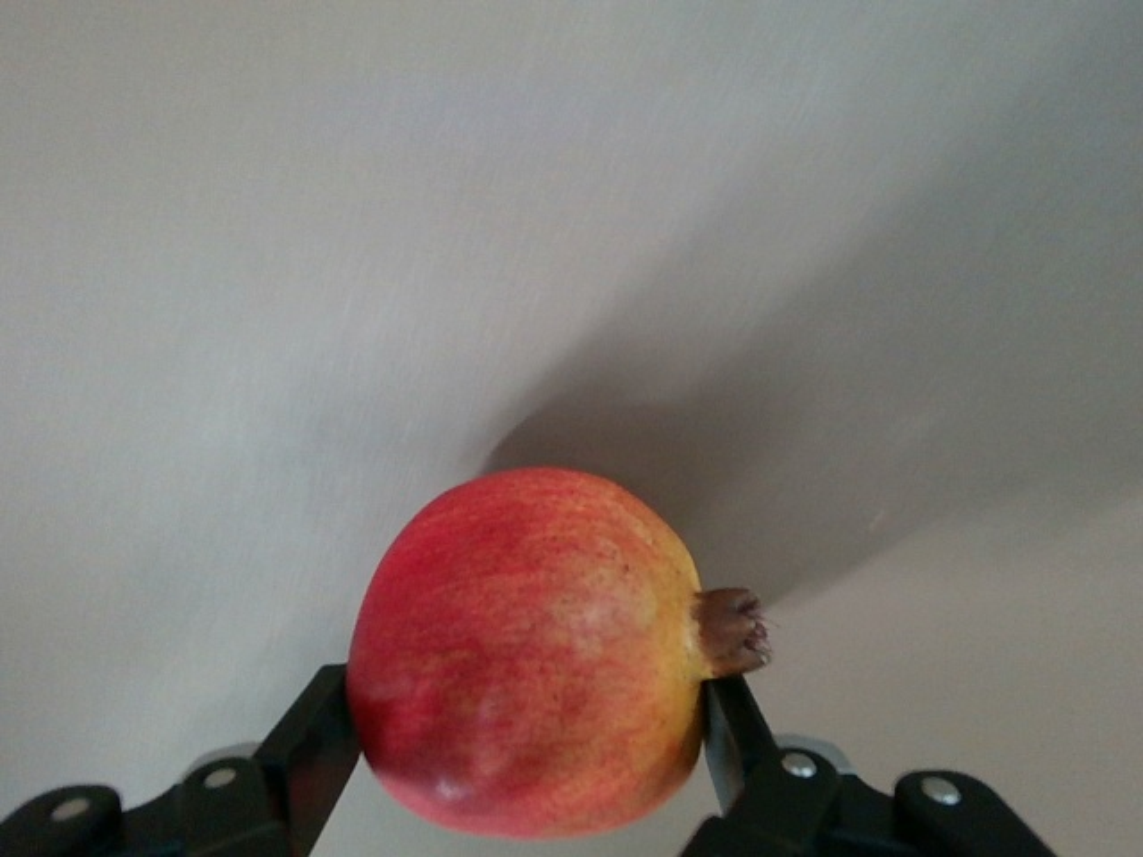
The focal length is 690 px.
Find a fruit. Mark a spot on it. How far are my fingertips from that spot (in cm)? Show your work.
Where the fingertips would meet: pixel (530, 682), depth ≈ 16.4 cm
Fruit: pixel (538, 634), depth ≈ 12.3 cm
Ahead = object depth − fingertip depth = 12.3 − 16.4 = -4.1 cm
Right of the fingertips ≈ 0.4 cm
Down from the fingertips ≈ -2.4 cm
Distance = √(ahead² + right² + down²) = √((-4.1)² + 0.4² + (-2.4)²) = 4.8 cm
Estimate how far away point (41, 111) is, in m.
0.162
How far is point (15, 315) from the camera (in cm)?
17.9
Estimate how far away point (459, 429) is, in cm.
17.7
